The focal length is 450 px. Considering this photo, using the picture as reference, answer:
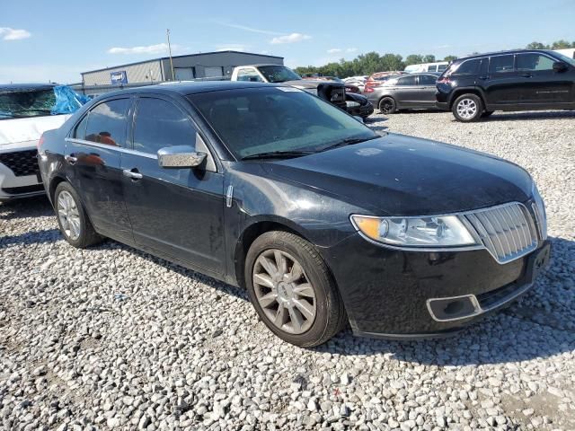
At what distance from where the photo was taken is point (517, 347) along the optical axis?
9.02 ft

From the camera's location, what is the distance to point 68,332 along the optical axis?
336cm

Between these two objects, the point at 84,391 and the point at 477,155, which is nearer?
the point at 84,391

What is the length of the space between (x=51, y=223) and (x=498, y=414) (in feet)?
18.8

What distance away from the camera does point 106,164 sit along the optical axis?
13.2 ft

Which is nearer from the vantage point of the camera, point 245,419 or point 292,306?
point 245,419

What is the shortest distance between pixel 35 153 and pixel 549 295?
20.6 feet

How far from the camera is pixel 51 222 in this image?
611 centimetres

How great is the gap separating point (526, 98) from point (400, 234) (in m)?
11.2

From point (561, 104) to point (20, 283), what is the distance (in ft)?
39.7

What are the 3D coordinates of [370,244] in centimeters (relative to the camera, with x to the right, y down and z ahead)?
(44, 15, 241)

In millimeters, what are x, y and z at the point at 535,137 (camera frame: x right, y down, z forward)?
(5255, -1644, 9609)

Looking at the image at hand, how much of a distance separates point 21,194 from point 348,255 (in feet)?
18.0

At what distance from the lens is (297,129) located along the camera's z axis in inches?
140

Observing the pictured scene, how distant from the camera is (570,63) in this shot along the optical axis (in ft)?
36.0

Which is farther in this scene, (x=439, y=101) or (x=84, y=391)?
(x=439, y=101)

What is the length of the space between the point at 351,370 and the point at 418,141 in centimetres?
193

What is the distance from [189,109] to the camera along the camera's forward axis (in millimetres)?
3396

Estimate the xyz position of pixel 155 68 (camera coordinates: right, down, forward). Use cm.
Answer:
(-1471, -1642, 5078)

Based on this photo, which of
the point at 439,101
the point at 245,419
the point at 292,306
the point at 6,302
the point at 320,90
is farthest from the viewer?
the point at 439,101

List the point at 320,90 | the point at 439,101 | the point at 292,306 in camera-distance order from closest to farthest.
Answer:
the point at 292,306 → the point at 320,90 → the point at 439,101

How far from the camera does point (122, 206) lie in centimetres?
396

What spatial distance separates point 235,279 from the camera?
125 inches
